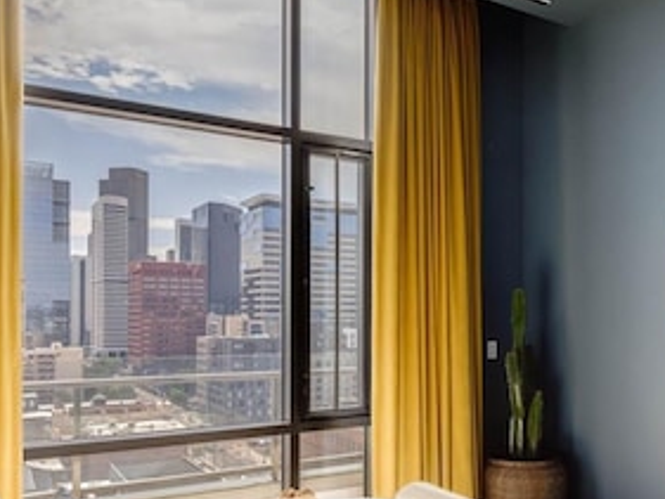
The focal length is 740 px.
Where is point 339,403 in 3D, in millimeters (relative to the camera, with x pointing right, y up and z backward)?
(50, -844, -4002)

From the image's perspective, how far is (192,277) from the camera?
378cm

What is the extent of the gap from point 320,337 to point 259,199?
2.57ft

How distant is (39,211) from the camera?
11.5 ft

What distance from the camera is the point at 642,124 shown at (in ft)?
12.1

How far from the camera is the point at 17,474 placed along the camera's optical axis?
3.07 metres

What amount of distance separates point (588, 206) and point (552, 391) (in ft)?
3.60

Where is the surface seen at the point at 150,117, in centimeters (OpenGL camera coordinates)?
(-82, 60, -365)

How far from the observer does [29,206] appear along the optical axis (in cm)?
348

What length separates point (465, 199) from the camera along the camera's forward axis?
4189mm

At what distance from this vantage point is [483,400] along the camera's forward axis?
4.26m

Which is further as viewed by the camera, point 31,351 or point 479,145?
point 479,145

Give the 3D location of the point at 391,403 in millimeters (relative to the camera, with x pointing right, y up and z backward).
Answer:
(322, -820, -3858)

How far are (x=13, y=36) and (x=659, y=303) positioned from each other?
3101mm

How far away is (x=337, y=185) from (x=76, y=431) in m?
1.78

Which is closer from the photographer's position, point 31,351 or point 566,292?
point 31,351

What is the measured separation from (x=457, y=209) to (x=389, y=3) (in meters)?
1.14

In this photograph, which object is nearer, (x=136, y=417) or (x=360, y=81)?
(x=136, y=417)

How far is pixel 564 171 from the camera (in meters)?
4.19

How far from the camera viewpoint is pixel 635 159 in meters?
3.72

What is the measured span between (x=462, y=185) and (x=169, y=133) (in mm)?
1570
